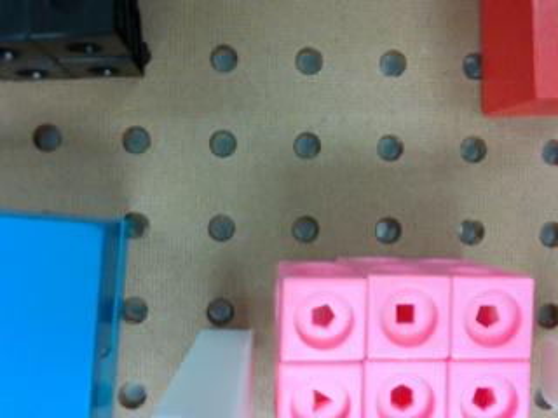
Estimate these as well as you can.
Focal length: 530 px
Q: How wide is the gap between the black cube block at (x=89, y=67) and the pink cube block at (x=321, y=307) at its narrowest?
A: 65 mm
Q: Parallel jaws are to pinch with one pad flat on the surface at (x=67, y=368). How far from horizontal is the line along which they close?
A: 88 degrees
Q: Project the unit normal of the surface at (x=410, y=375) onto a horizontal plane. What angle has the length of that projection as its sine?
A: 15 degrees
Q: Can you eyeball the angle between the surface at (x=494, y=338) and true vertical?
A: 65 degrees
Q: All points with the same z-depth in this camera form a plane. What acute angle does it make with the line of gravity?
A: 87 degrees
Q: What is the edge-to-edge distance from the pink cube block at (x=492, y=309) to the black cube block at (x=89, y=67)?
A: 97 mm
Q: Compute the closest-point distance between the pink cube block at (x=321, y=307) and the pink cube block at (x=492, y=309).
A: 20 mm
